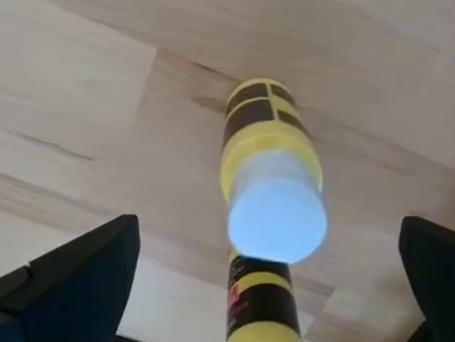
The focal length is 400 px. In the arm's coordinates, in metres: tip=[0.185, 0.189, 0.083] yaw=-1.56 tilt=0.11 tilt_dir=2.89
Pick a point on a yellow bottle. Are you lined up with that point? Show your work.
Yellow bottle: pixel (273, 174)
Going straight down, the gripper lands at: (274, 232)
Error right in the picture ≈ -0.001 m
Error up in the picture ≈ 0.016 m
Picture right, in the arm's axes = (cos(yaw), sin(yaw)) = (cos(-1.56), sin(-1.56)) = (0.011, -1.000)
Picture up, in the arm's axes = (-sin(yaw), cos(yaw)) = (1.000, 0.011)
Move = error right × picture right + error up × picture up = -0.001 × (0.011, -1.000) + 0.016 × (1.000, 0.011) = (0.016, 0.001) m
Target = tip + move = (0.185, 0.189) + (0.016, 0.001) = (0.201, 0.190) m
Length of the move = √(0.016² + 0.001²) = 0.016 m
Lined up (within 0.02 m)? 0.016 < 0.02, so yes
